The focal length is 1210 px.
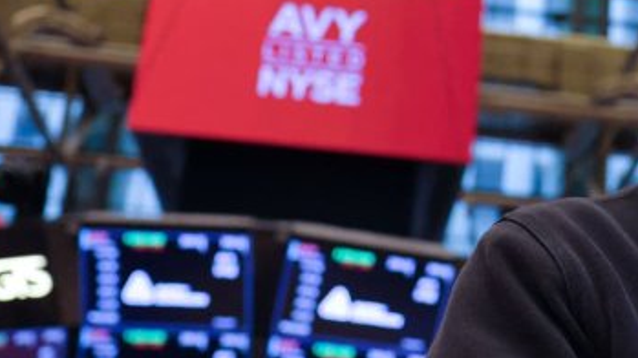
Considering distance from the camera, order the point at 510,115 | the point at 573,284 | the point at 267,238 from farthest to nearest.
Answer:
1. the point at 510,115
2. the point at 267,238
3. the point at 573,284

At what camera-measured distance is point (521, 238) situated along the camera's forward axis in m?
1.13

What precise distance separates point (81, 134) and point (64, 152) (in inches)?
12.6

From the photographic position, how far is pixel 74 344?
237 inches

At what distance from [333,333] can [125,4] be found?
27.8 ft

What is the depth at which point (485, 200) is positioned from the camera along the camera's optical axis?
12.8 metres

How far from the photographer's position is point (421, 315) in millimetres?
5576

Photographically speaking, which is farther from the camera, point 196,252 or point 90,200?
point 90,200

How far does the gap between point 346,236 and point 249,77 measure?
0.87 metres

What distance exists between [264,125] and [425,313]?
1.14m

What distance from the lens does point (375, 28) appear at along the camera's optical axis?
18.7 ft

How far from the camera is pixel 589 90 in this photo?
13009 millimetres

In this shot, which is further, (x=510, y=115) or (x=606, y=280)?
(x=510, y=115)

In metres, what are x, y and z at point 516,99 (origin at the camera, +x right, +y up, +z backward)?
(1.53, 0.62, -9.28)

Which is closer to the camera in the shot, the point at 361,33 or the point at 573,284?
the point at 573,284

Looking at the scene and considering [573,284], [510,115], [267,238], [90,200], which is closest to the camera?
[573,284]

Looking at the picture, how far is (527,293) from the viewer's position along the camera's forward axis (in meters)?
1.08

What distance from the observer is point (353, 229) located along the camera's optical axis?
6.17 meters

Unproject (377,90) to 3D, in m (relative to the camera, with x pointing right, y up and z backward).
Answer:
(0.27, 0.41, -5.65)

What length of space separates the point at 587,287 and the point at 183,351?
477 centimetres

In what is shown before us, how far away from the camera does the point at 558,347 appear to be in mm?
1043

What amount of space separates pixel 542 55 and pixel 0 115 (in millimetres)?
6408

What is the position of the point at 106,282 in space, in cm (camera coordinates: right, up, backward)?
(-99, -49, -587)
